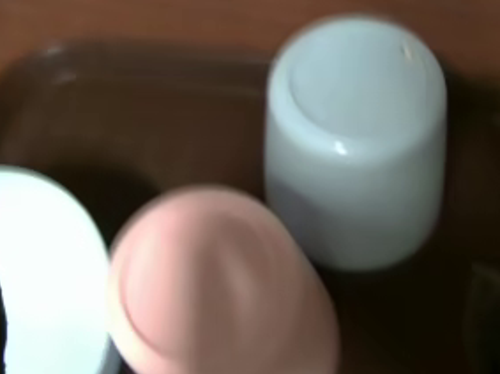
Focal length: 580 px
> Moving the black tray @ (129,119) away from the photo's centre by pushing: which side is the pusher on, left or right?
Right.
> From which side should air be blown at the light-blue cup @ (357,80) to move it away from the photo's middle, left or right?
Left.
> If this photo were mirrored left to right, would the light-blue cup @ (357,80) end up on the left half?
Yes.
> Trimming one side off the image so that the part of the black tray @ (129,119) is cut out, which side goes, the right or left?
Left.
